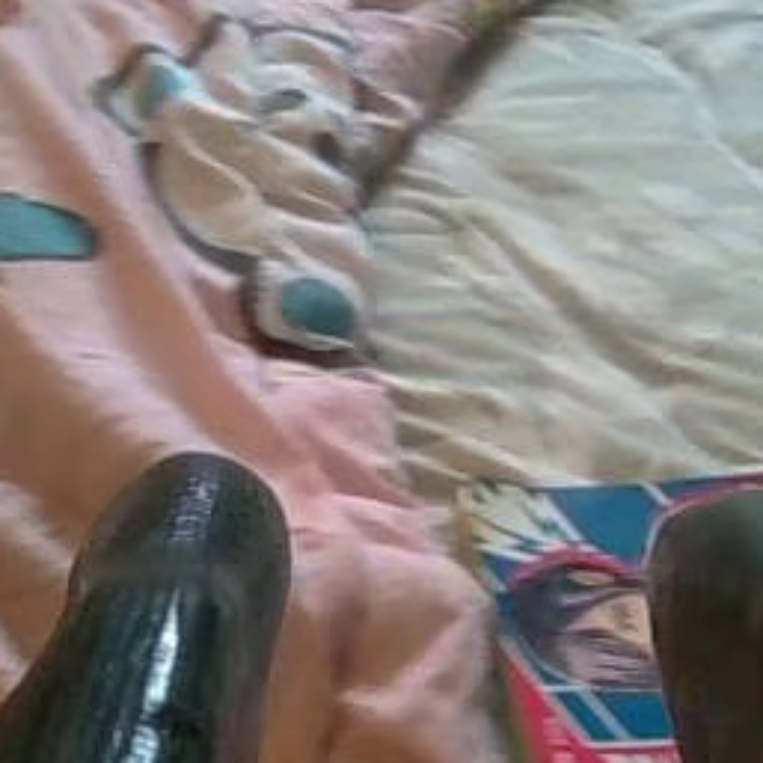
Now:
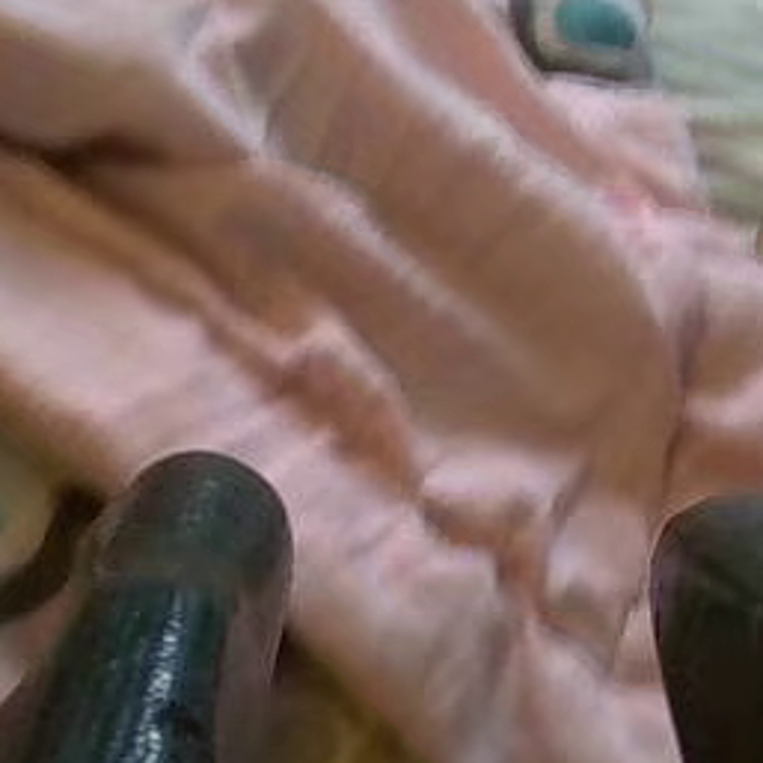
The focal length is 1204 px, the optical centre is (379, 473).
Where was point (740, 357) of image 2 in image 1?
[394, 649]
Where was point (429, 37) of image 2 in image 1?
[141, 326]
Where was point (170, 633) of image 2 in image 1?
on the gripper
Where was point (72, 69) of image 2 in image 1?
out of view
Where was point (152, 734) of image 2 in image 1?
on the gripper
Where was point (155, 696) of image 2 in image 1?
on the gripper
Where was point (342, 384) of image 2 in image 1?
out of view
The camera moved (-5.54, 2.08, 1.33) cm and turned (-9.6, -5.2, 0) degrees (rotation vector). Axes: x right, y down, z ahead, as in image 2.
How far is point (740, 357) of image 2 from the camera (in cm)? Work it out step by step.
In image 1: (394, 649)
Lens distortion: small
With the camera's turn undone = (394, 649) rotated by (9.6, 5.2, 0) degrees = (503, 446)
Shift in x = 503 - 740 = -237 px
Pixels from centre = 503 - 379 = 124 px
Depth = (focal length · move right - pixels from centre · move ahead) / shift = (1204 · (-5.54) - 124 · 1.33) / (-237) = (-6670.16 - 164.92) / (-237) = -6835.08 / (-237) = 28.8 cm
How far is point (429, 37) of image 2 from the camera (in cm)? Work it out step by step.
In image 1: (141, 326)
Lens distortion: small
With the camera's turn undone = (141, 326) rotated by (9.6, 5.2, 0) degrees = (247, 118)
Shift in x = 247 - 429 = -182 px
Pixels from centre = 247 - 379 = -132 px
Depth = (focal length · move right - pixels from centre · move ahead) / shift = (1204 · (-5.54) - (-132) · 1.33) / (-182) = (-6670.16 - (-175.56)) / (-182) = -6494.6 / (-182) = 35.7 cm
